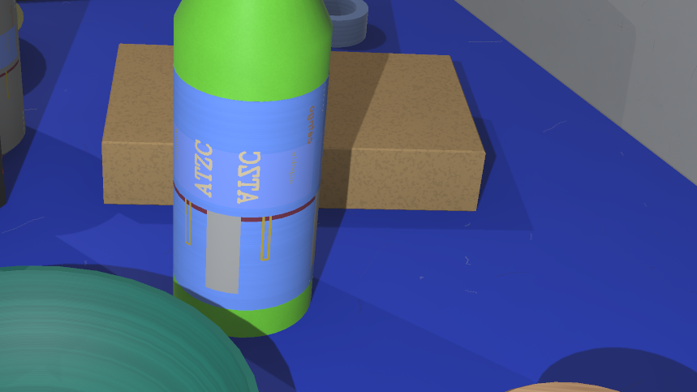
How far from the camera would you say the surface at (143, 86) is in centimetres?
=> ~62.1 centimeters
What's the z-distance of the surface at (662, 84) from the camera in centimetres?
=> ~86.8 centimeters
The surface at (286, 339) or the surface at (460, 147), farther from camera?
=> The surface at (460, 147)
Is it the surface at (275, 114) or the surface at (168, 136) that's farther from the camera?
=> The surface at (168, 136)
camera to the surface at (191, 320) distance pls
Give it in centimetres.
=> ~44.9 centimeters
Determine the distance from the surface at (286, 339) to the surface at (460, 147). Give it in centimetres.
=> ~14.6 centimeters
